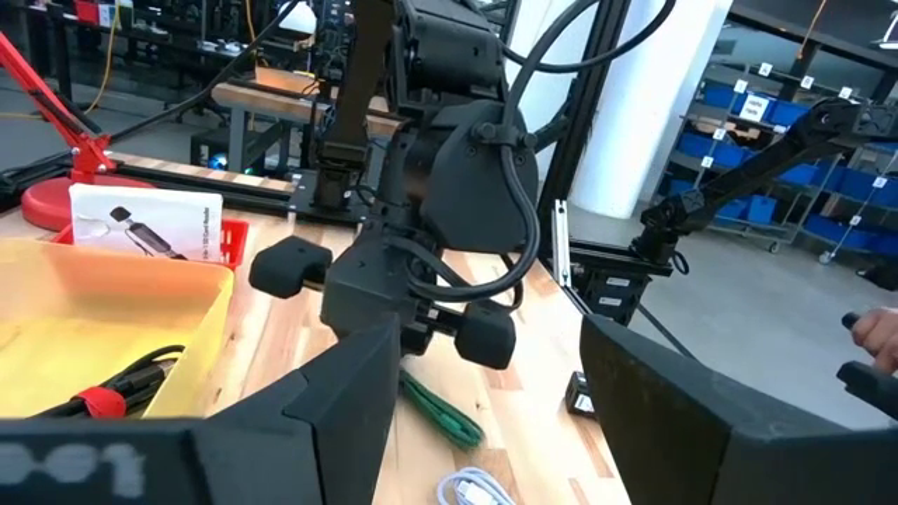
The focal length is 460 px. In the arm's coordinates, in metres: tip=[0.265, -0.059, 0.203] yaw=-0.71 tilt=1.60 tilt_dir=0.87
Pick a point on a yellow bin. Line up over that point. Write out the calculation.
Yellow bin: at (98, 306)
Spot straight below the gripper: below the image
Offset right in the image ≈ -0.287 m
Offset up in the image ≈ 0.262 m
Image right, in the arm's axes = (cos(yaw), sin(yaw)) = (cos(-0.71), sin(-0.71)) = (0.758, -0.652)
Image up, in the arm's axes = (-sin(yaw), cos(yaw)) = (0.652, 0.758)
Move = offset right × image right + offset up × image up = -0.287 × (0.758, -0.652) + 0.262 × (0.652, 0.758) = (-0.047, 0.386) m
Goal = tip + move = (0.265, -0.059) + (-0.047, 0.386) = (0.218, 0.327) m
Distance to move = √((-0.047)² + 0.386²) = 0.389 m
Lined up to begin with (within 0.02 m)? 0.389 ≥ 0.02, so no
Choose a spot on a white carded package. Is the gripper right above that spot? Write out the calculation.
White carded package: at (160, 223)
Spot straight below the gripper: below the image
Offset right in the image ≈ -0.265 m
Offset up in the image ≈ 0.309 m
Image right, in the arm's axes = (cos(yaw), sin(yaw)) = (cos(-0.71), sin(-0.71)) = (0.758, -0.652)
Image up, in the arm's axes = (-sin(yaw), cos(yaw)) = (0.652, 0.758)
Move = offset right × image right + offset up × image up = -0.265 × (0.758, -0.652) + 0.309 × (0.652, 0.758) = (0.001, 0.407) m
Goal = tip + move = (0.265, -0.059) + (0.001, 0.407) = (0.266, 0.348) m
Distance to move = √(0.001² + 0.407²) = 0.407 m
Lined up (within 0.02 m)? 0.407 ≥ 0.02, so no
